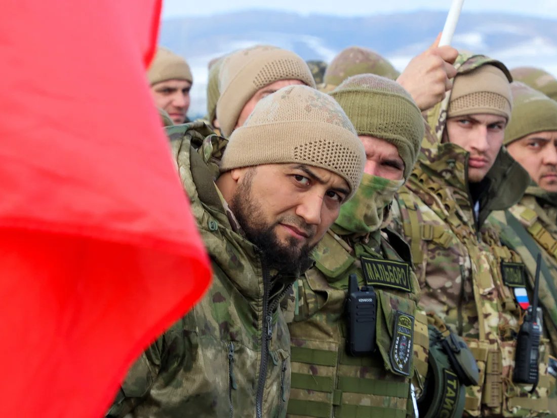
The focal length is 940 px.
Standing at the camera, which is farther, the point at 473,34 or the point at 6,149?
the point at 473,34

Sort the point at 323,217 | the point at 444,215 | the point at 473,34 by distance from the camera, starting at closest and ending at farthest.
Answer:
the point at 323,217 < the point at 444,215 < the point at 473,34

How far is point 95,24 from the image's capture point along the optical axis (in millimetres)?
1129

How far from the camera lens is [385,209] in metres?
4.57

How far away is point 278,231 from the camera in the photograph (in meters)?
3.20

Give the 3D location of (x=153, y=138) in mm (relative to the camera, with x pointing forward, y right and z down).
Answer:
(1091, -144, -81)

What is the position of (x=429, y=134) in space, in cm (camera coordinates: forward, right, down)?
(584, 93, -46)

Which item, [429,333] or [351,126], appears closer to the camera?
[351,126]

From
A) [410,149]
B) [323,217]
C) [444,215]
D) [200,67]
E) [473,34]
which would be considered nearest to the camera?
[323,217]

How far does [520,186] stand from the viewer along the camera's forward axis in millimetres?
6235

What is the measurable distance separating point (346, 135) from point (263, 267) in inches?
24.4

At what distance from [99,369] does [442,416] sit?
3.38 metres

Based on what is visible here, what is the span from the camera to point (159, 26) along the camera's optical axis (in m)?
1.32

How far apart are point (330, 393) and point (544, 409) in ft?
7.57

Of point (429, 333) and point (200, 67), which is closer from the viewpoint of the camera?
point (429, 333)

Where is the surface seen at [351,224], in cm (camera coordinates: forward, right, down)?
(413, 32, 7)

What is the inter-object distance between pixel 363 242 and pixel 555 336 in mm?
2463

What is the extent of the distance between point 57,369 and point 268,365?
193cm

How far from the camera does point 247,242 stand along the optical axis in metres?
3.04

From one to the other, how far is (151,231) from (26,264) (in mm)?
245

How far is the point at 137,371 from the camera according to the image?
2.61m

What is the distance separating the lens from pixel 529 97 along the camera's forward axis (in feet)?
24.3

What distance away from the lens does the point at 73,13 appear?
3.67 feet
